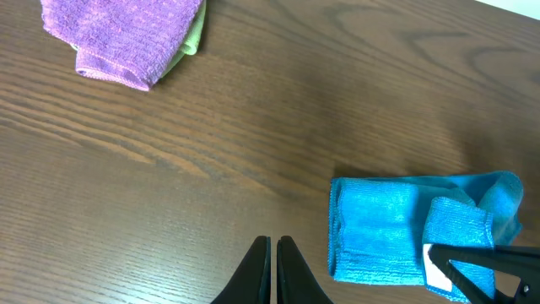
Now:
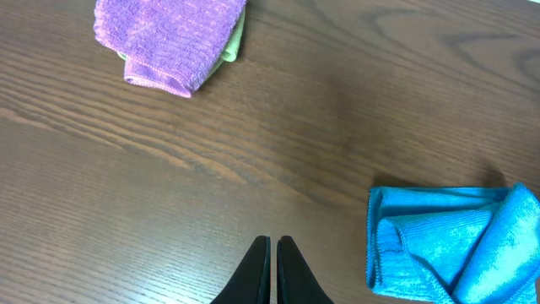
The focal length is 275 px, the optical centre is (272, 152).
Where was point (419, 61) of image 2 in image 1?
[378, 56]
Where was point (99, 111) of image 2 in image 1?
[52, 106]
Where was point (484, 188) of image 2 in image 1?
[439, 176]
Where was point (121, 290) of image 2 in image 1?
[77, 290]
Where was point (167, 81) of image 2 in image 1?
[123, 74]
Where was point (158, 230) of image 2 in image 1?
[117, 228]
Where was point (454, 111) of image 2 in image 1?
[410, 104]
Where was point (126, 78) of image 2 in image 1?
[78, 70]
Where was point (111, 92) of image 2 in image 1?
[65, 85]
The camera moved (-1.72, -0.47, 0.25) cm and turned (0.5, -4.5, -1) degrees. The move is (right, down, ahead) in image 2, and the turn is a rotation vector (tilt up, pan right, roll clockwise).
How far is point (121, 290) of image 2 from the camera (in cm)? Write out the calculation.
Match in image 1: (77, 290)
Lens distortion: small
Corrected for the turn = (77, 290) rotated by (-0.5, 4.5, 1) degrees = (105, 283)
Shift in x = 105 - 121 = -16 px
Pixels from centre = 105 - 272 = -167 px
Depth = (focal length · move right - pixels from centre · move ahead) / shift = (275 · (-1.72) - (-167) · 0.25) / (-16) = (-473 - (-41.75)) / (-16) = -431.25 / (-16) = 27.0 cm
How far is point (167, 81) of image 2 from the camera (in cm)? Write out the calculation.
Match in image 1: (123, 74)
Lens distortion: small
Corrected for the turn = (123, 74) rotated by (-0.5, 4.5, 1) degrees = (151, 77)
Shift in x = 151 - 167 = -16 px
Pixels from centre = 151 - 272 = -121 px
Depth = (focal length · move right - pixels from centre · move ahead) / shift = (275 · (-1.72) - (-121) · 0.25) / (-16) = (-473 - (-30.25)) / (-16) = -442.75 / (-16) = 27.7 cm
